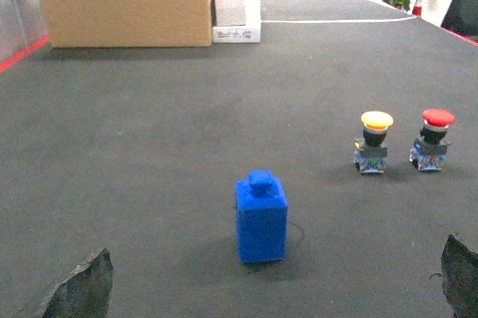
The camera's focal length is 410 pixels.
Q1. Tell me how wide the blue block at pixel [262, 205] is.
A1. 1.8 inches

